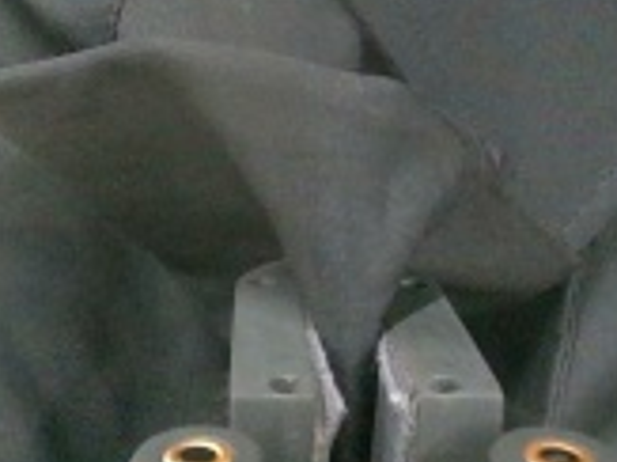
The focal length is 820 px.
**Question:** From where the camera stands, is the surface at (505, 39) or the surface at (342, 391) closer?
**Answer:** surface at (342, 391)

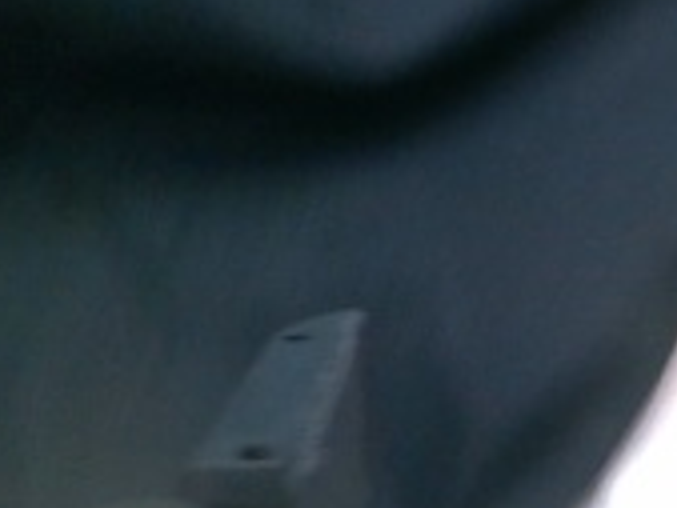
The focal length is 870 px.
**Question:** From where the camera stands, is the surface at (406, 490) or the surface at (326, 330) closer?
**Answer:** surface at (326, 330)

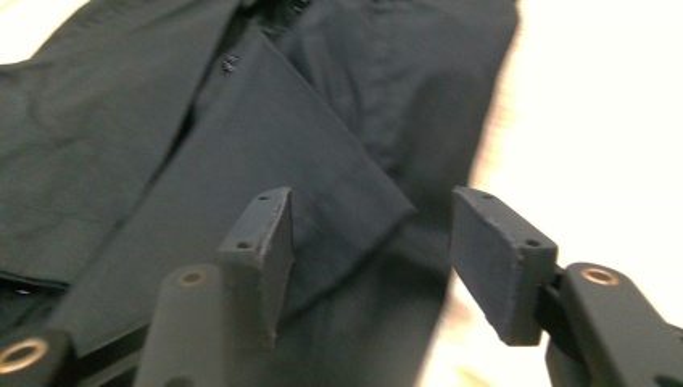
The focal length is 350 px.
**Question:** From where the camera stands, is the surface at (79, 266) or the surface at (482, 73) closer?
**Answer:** surface at (79, 266)

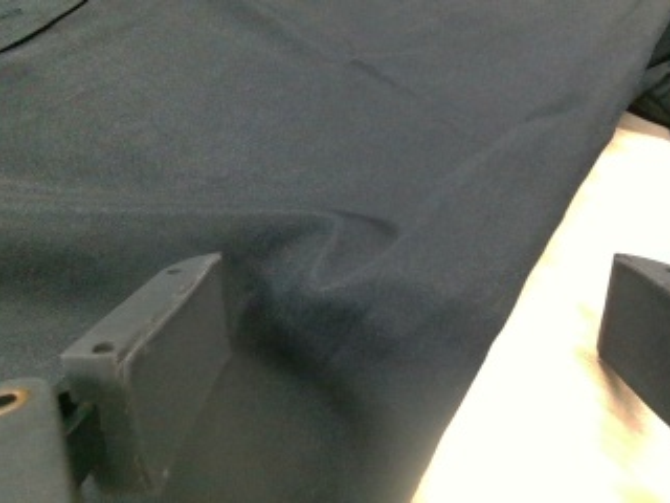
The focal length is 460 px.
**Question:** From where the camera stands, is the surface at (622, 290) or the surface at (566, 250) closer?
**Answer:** surface at (622, 290)

